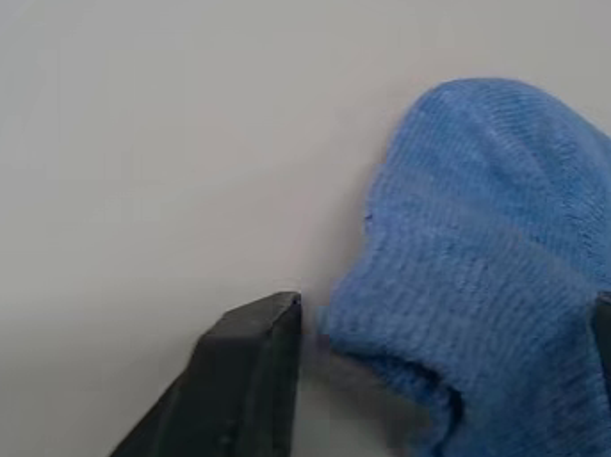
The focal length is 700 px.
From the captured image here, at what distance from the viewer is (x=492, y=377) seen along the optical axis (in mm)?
86

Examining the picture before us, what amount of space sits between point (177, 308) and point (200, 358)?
2.4 centimetres

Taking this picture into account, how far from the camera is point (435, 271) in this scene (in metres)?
0.09

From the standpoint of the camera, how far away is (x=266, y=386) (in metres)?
0.07

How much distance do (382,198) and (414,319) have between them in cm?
1.9

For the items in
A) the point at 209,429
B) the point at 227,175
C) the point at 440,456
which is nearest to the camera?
the point at 209,429

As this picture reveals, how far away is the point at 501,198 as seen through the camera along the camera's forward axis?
109mm

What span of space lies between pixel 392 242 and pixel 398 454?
28mm

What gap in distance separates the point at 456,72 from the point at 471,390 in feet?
0.25

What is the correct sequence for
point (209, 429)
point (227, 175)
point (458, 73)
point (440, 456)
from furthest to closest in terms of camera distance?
point (458, 73) → point (227, 175) → point (440, 456) → point (209, 429)

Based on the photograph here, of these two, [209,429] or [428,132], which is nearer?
[209,429]

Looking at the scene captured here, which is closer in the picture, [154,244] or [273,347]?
[273,347]

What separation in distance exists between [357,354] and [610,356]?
0.03 m

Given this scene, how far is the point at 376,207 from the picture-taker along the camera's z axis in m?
0.09

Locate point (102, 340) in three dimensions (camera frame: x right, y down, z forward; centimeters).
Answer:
(-2.5, 1.4, 9.1)

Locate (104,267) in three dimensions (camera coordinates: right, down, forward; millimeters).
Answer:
(-26, 5, 97)

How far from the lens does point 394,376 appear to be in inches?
3.40

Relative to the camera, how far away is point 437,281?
0.282ft

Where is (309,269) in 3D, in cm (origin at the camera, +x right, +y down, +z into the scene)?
(0.1, 0.6, 10.3)

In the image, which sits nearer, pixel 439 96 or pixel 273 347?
pixel 273 347

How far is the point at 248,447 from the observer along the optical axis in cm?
6.5

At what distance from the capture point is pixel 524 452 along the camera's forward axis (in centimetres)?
8.7
